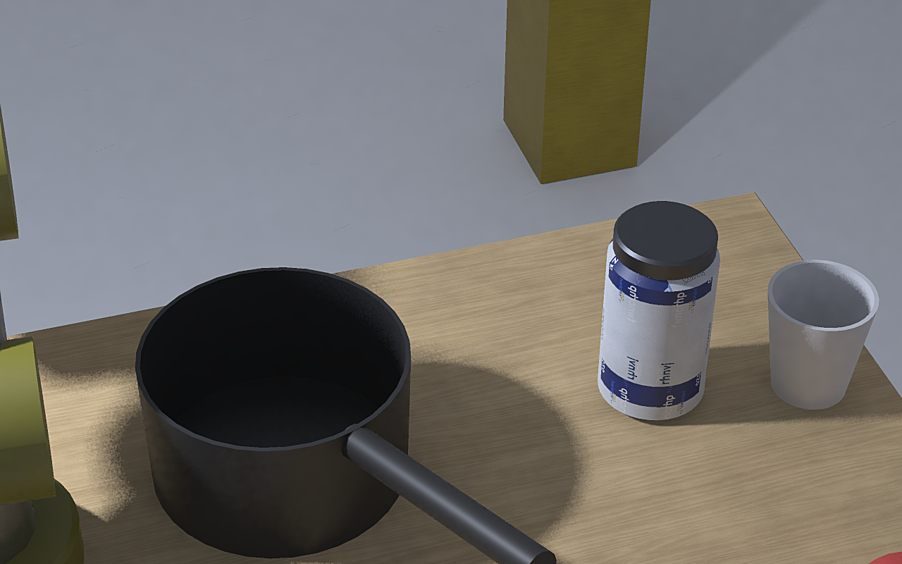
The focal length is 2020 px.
Query: Please report the distance between the lens and the spot at pixel [497, 60]. Give it in m.
Result: 2.99 meters
Query: Guess how far the spot at pixel [133, 359] is from the lens. Give it in m.
Result: 1.38 meters
Query: So how far away from us is the jar located at [658, 310] in this picture, in m?
Result: 1.27 meters
Query: The pot located at [286, 392] and the spot at pixel [485, 51]: which is further from the camera?
Result: the spot at pixel [485, 51]
Query: What's the z-distance of the cup located at [812, 351] from the camera, in m?
Result: 1.31 meters
